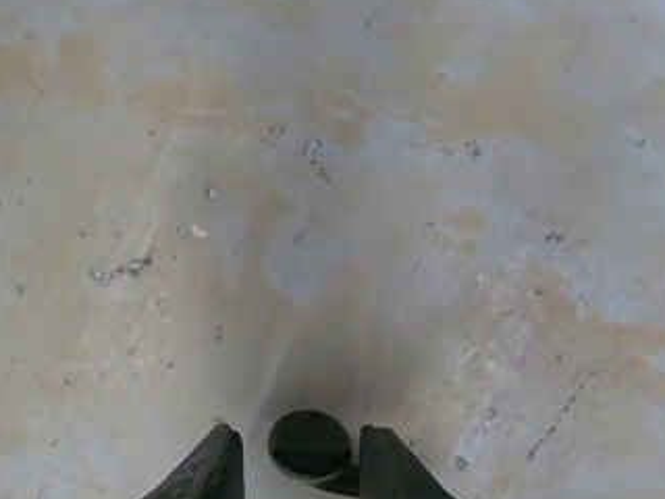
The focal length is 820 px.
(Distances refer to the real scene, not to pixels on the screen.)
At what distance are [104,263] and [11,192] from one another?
0.020 metres

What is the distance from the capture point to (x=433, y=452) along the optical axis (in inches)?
6.18

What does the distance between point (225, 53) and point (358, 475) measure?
79 millimetres

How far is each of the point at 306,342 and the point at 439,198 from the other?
0.036m

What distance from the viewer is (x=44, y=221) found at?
5.78 inches

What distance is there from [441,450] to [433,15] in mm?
80

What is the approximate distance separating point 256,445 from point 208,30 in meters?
0.077

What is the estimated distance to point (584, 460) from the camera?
158 millimetres

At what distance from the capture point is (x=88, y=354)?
0.152m

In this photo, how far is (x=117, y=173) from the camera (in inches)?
5.74

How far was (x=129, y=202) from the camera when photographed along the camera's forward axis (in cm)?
14.7

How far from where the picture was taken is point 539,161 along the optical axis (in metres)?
0.147

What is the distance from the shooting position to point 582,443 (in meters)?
0.157

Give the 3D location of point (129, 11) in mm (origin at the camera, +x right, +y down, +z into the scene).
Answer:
(-34, -40, 141)

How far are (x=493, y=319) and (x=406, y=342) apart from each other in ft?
0.055

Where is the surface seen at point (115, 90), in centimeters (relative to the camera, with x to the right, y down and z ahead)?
(-3.7, -2.7, 14.3)

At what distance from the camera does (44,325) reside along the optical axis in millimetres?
150

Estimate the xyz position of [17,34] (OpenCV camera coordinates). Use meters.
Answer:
(-0.053, -0.036, 0.141)
